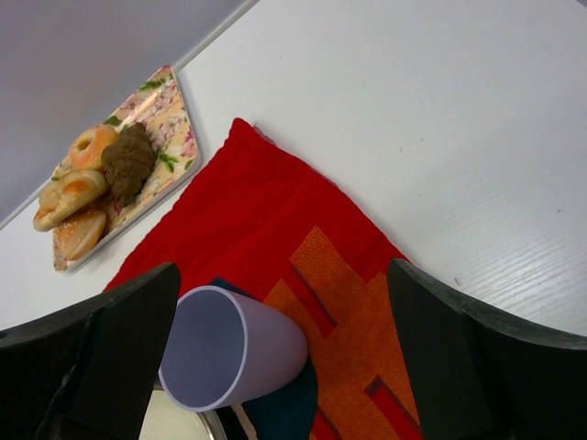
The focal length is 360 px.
What is the longest measurement of the bread @ (81, 234)? Tell me briefly.
That's around 7.4 centimeters.
What distance is the matte lilac cup from the camera at? Tell me briefly.
Maybe 29.1 centimeters.
